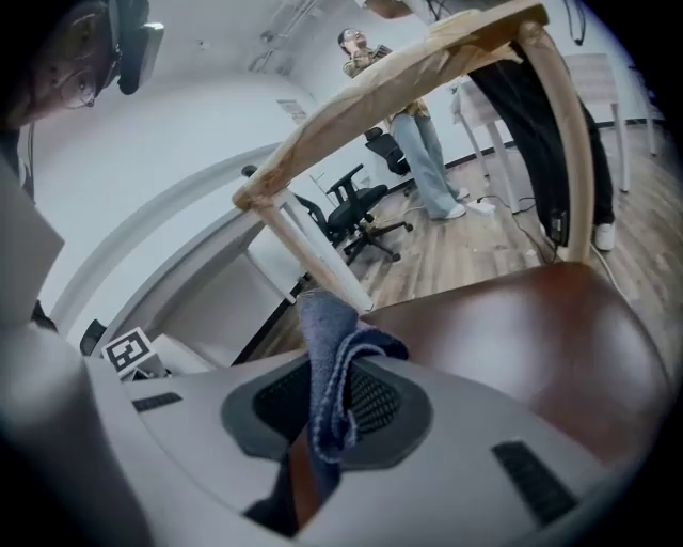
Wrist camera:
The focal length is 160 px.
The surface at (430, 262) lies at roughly 0.84 m from the camera.
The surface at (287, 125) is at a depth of 1.65 m.
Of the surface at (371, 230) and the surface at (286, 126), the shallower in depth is the surface at (371, 230).
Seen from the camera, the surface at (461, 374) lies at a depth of 0.11 m.
